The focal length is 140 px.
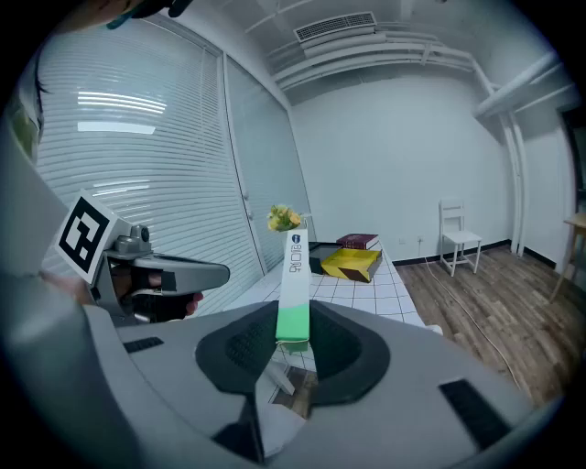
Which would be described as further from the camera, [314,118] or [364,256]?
[314,118]

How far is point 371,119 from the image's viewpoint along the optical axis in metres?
1.319

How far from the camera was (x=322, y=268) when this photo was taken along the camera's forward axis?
0.591 meters

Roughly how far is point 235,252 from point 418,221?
206.2 cm

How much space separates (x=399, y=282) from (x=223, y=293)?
67.5 centimetres

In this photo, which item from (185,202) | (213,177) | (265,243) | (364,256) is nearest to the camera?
(185,202)

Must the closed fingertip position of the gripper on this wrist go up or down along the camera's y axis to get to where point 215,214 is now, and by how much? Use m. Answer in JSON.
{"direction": "up", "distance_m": 0.136}

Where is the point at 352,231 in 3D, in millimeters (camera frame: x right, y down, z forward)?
(751, -32, 1707)

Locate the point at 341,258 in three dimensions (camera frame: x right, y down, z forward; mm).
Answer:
(247, 129, 684)

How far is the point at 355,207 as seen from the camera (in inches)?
64.25

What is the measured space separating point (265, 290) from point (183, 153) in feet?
2.228

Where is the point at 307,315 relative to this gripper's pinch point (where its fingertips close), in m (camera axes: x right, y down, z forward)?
(0.017, 0.009, -0.011)

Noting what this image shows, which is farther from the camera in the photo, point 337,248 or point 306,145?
point 306,145

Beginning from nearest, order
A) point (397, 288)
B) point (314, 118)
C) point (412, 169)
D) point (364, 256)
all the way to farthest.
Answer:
point (397, 288) → point (364, 256) → point (412, 169) → point (314, 118)

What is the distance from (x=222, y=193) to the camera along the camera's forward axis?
23.41 inches

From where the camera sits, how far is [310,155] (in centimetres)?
163.5

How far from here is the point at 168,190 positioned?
1.244 ft

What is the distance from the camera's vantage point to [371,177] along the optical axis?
1499mm

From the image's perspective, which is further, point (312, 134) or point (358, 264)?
point (312, 134)

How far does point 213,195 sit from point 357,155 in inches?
65.96

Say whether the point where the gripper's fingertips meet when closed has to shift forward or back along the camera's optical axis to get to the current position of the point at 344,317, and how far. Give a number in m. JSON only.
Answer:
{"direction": "back", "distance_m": 0.034}

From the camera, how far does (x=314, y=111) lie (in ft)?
4.950

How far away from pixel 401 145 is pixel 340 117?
2.797 feet

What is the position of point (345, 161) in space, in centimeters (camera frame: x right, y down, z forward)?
(64.0, -89.4, 154.2)

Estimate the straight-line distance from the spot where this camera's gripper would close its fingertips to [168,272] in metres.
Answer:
0.112

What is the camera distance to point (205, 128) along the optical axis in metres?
0.509

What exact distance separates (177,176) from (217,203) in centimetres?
20.4
